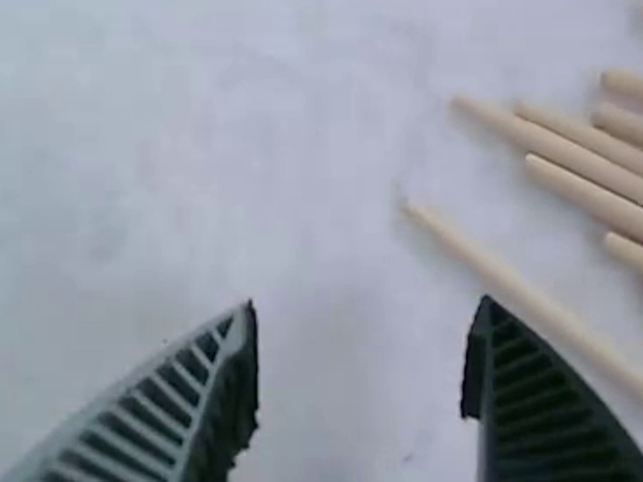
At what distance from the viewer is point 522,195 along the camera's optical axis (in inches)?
6.16

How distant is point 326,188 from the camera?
0.535 ft

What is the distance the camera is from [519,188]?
15.7cm

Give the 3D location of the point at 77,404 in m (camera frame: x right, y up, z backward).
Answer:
(-0.049, -0.033, -0.162)

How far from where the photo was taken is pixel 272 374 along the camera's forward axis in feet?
0.51

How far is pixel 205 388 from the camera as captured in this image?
112mm

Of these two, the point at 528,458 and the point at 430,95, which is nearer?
the point at 528,458

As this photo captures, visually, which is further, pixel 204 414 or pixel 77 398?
pixel 77 398

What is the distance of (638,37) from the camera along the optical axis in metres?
0.16

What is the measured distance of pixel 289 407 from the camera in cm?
15.5

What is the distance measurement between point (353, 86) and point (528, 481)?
93 millimetres

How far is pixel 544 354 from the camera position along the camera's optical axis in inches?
4.67

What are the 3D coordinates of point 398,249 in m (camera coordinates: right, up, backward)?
(0.015, -0.002, -0.158)

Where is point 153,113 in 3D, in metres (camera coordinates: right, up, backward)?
(-0.037, 0.028, -0.174)

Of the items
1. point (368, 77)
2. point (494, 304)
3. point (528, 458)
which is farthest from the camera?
point (368, 77)

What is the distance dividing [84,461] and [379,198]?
0.271 ft

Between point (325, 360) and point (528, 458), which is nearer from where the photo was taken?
point (528, 458)

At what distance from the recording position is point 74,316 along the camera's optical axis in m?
0.17

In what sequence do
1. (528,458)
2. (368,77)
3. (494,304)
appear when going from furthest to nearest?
(368,77)
(494,304)
(528,458)

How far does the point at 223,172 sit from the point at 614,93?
0.08 m

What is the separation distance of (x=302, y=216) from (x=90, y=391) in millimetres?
55

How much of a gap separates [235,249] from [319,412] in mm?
36

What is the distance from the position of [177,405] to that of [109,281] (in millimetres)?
65
